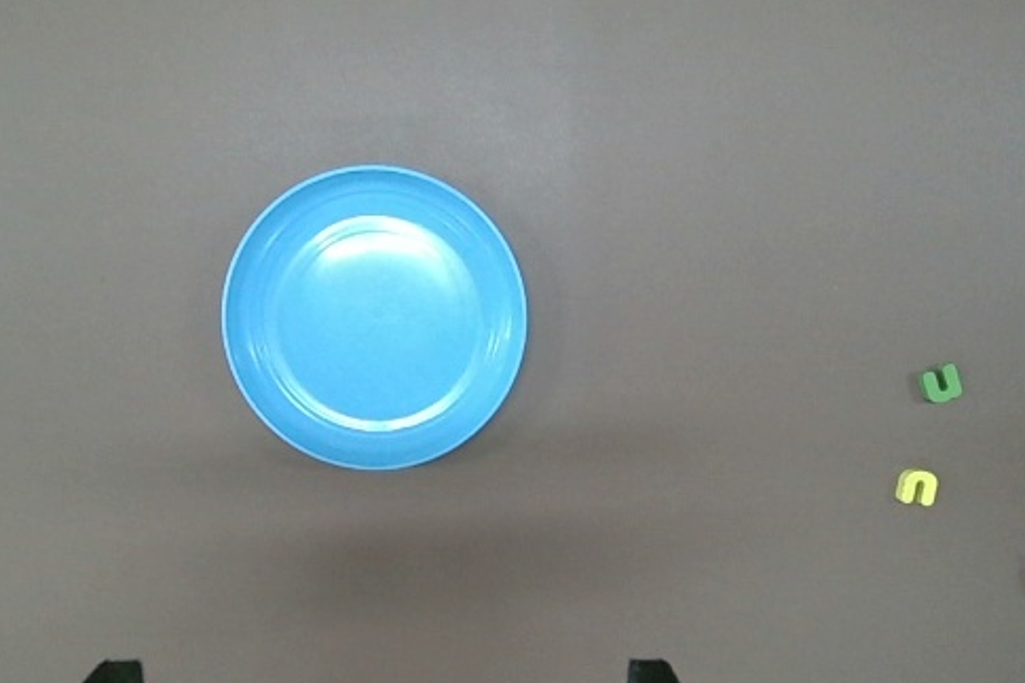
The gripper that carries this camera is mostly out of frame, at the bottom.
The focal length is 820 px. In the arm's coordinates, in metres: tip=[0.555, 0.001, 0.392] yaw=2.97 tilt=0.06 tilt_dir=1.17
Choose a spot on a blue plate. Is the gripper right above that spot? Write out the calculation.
Blue plate: at (375, 301)
Spot straight below the gripper: (433, 374)
Offset right in the picture ≈ -0.038 m
Offset up in the picture ≈ 0.049 m
Picture right, in the arm's axes = (cos(yaw), sin(yaw)) = (cos(2.97), sin(2.97)) = (-0.985, 0.171)
Picture up, in the arm's axes = (-sin(yaw), cos(yaw)) = (-0.171, -0.985)
Move = offset right · picture right + offset up · picture up = -0.038 · (-0.985, 0.171) + 0.049 · (-0.171, -0.985) = (0.029, -0.055) m
New position = tip + move = (0.555, 0.001) + (0.029, -0.055) = (0.584, -0.054) m
Distance to move = √(0.029² + (-0.055)²) = 0.062 m
Lined up (within 0.02 m)? 0.062 ≥ 0.02, so no
